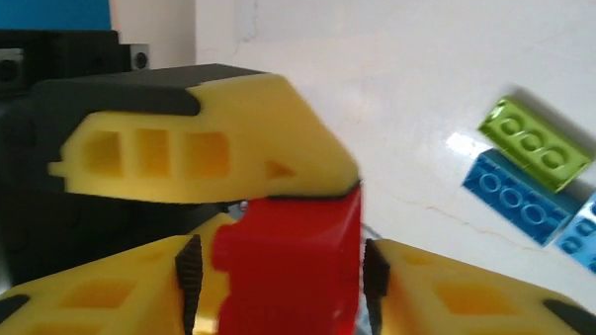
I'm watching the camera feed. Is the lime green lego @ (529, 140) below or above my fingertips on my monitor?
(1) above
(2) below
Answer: 1
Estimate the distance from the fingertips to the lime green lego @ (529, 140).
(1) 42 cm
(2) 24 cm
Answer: 2
